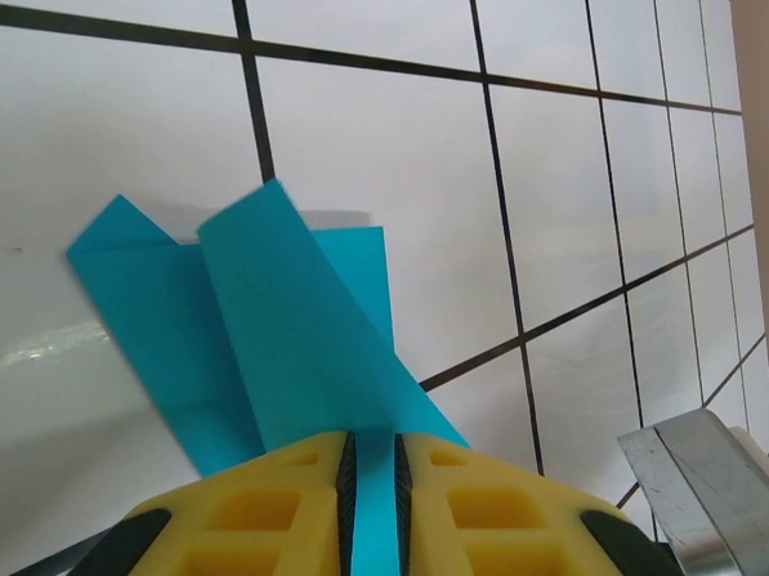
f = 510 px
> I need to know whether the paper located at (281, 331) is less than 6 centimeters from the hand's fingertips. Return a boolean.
true
